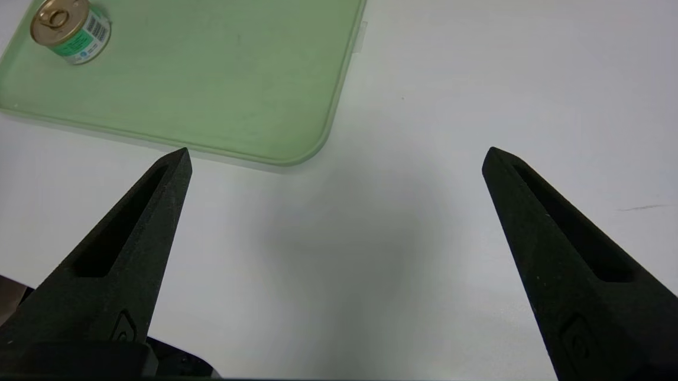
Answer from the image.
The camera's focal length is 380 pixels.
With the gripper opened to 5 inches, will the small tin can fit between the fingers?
yes
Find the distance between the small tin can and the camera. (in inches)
14.1 inches
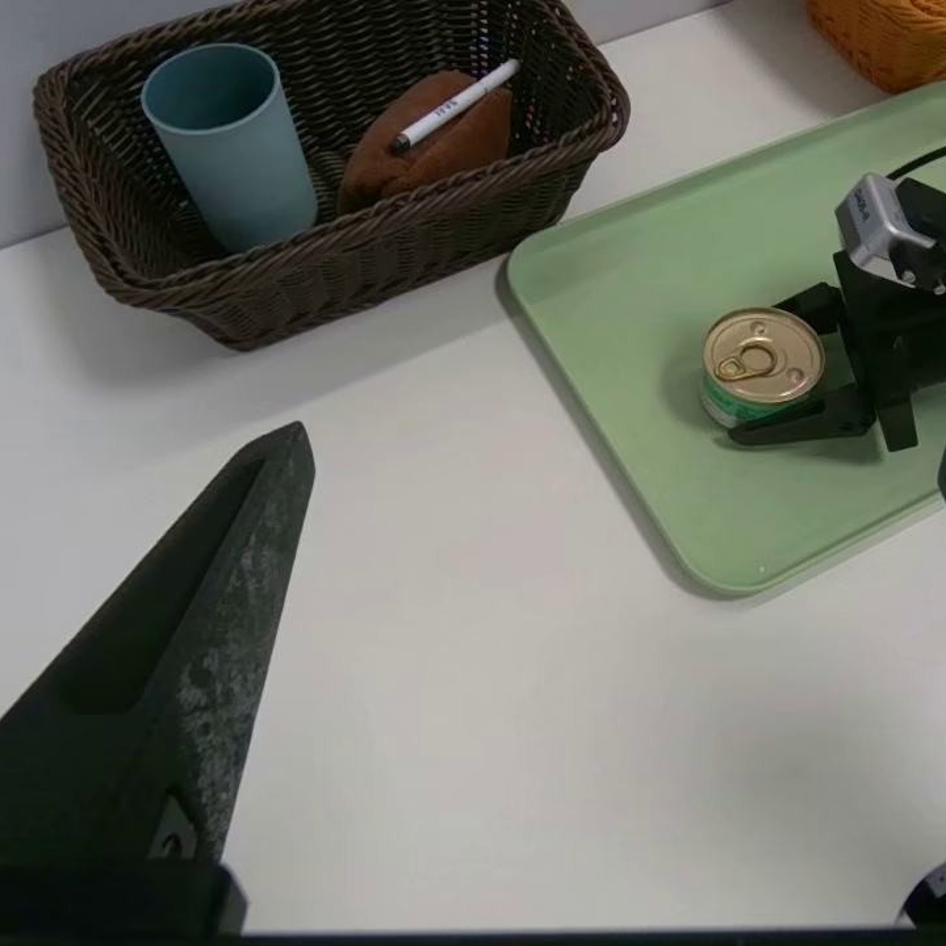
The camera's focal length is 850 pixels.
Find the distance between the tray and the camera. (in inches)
21.4 inches
